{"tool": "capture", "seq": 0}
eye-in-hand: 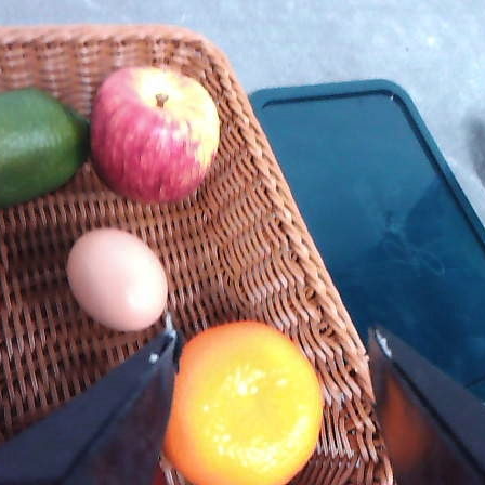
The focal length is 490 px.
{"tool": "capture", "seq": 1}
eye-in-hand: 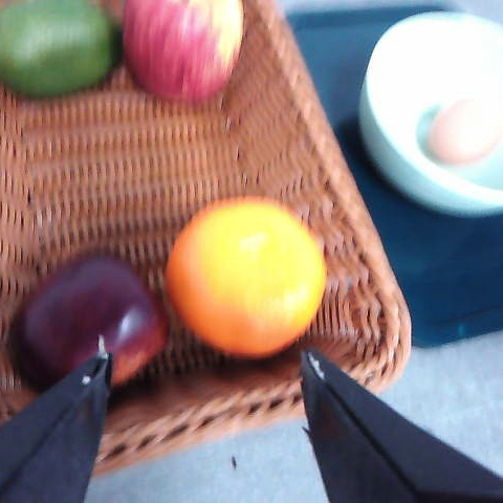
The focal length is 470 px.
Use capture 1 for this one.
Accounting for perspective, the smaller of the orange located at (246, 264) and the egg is the egg.
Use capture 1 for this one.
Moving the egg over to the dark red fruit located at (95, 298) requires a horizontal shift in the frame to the left.
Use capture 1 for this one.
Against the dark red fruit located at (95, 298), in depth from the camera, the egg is farther.
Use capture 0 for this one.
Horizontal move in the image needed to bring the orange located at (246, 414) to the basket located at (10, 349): left.
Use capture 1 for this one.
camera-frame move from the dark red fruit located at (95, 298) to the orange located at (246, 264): 64 mm to the right, 13 mm up and 17 mm forward
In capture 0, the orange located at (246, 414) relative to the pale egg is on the right.
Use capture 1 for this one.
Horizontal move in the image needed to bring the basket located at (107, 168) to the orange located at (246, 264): right.
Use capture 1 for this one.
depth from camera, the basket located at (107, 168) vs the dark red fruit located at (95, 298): farther
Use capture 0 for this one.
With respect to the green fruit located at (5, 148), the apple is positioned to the right in the frame.
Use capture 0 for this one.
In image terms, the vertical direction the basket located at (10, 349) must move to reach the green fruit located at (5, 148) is up.
